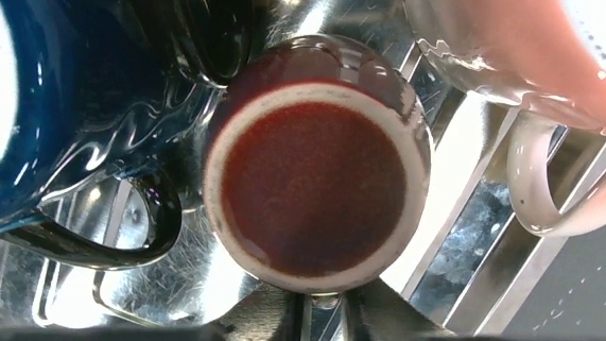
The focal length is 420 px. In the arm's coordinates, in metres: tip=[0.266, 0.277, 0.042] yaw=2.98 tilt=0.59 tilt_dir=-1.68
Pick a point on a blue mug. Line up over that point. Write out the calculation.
Blue mug: pixel (65, 92)
Where the gripper would land: (332, 221)
Gap right in the picture ≈ -0.050 m
Gap up in the picture ≈ 0.056 m
Picture right, in the arm's axes = (cos(yaw), sin(yaw)) = (cos(2.98), sin(2.98)) = (-0.987, 0.161)
Picture up, in the arm's axes = (-sin(yaw), cos(yaw)) = (-0.161, -0.987)
Move = gap right · picture right + gap up · picture up = -0.050 · (-0.987, 0.161) + 0.056 · (-0.161, -0.987) = (0.040, -0.063) m
Goal = tip + move = (0.266, 0.277) + (0.040, -0.063) = (0.306, 0.214) m
Distance to move = √(0.040² + (-0.063)²) = 0.075 m
Lined up already (within 0.02 m)? 0.075 ≥ 0.02, so no
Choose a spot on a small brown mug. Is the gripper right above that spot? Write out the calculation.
Small brown mug: pixel (317, 188)
Where the gripper would land: (332, 221)
Gap right in the picture ≈ 0.000 m
Gap up in the picture ≈ 0.037 m
Picture right, in the arm's axes = (cos(yaw), sin(yaw)) = (cos(2.98), sin(2.98)) = (-0.987, 0.161)
Picture up, in the arm's axes = (-sin(yaw), cos(yaw)) = (-0.161, -0.987)
Move = gap right · picture right + gap up · picture up = 0.000 · (-0.987, 0.161) + 0.037 · (-0.161, -0.987) = (-0.006, -0.037) m
Goal = tip + move = (0.266, 0.277) + (-0.006, -0.037) = (0.260, 0.240) m
Distance to move = √((-0.006)² + (-0.037)²) = 0.037 m
Lined up (within 0.02 m)? 0.037 ≥ 0.02, so no
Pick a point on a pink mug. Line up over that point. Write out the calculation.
Pink mug: pixel (530, 29)
Where the gripper would land: (332, 221)
Gap right in the picture ≈ 0.037 m
Gap up in the picture ≈ 0.068 m
Picture right, in the arm's axes = (cos(yaw), sin(yaw)) = (cos(2.98), sin(2.98)) = (-0.987, 0.161)
Picture up, in the arm's axes = (-sin(yaw), cos(yaw)) = (-0.161, -0.987)
Move = gap right · picture right + gap up · picture up = 0.037 · (-0.987, 0.161) + 0.068 · (-0.161, -0.987) = (-0.047, -0.061) m
Goal = tip + move = (0.266, 0.277) + (-0.047, -0.061) = (0.219, 0.216) m
Distance to move = √((-0.047)² + (-0.061)²) = 0.077 m
Lined up already (within 0.02 m)? 0.077 ≥ 0.02, so no
